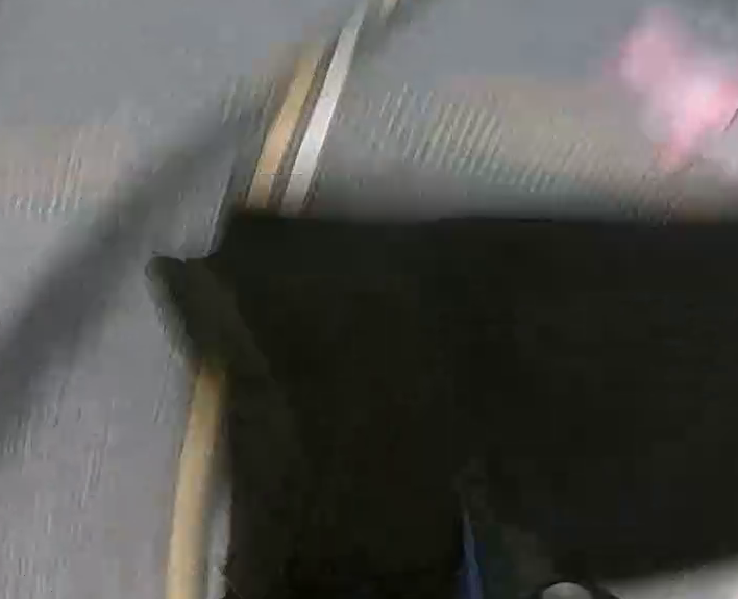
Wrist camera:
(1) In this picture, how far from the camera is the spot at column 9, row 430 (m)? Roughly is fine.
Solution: 0.15 m
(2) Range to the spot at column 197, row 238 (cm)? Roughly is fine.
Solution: 18 cm
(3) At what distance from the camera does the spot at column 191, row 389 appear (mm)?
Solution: 167 mm
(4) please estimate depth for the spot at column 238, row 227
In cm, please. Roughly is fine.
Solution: 19 cm
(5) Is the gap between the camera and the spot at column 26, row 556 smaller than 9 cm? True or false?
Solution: false
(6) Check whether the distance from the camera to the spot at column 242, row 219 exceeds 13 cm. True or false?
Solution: true
